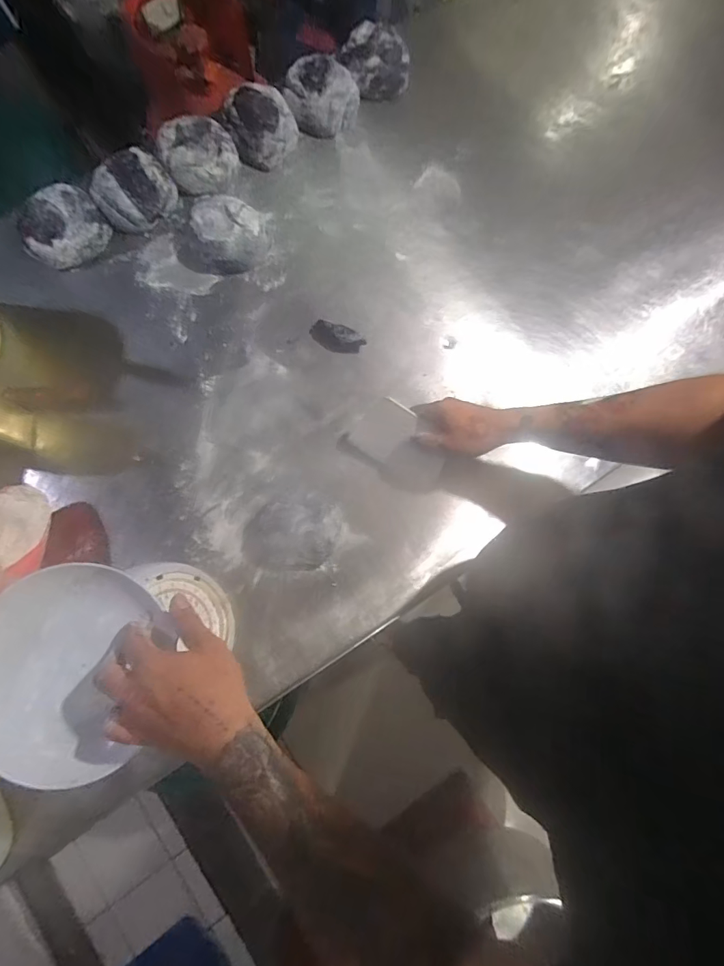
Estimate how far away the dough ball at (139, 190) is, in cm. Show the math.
Edges: (107, 158), (159, 223)
Real size ≈ 13.1 cm
Apparent size = √((159 - 107)² + (223 - 158)²) = 83 px
Focal length ≈ 440 px
Depth = focal length · real size / apparent size = 440 · 13.1 / 83 = 69.4 cm
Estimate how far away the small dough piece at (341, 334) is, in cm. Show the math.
Edges: (311, 326), (361, 348)
Real size ≈ 8.2 cm
Apparent size = √((361 - 311)² + (348 - 326)²) = 55 px
Depth = focal length · real size / apparent size = 440 · 8.2 / 55 = 65.6 cm
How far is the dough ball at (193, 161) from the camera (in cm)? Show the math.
Edges: (157, 156), (238, 156)
Real size ≈ 12.9 cm
Apparent size = 238 - 157 = 81 px
Depth = focal length · real size / apparent size = 440 · 12.9 / 81 = 70.1 cm
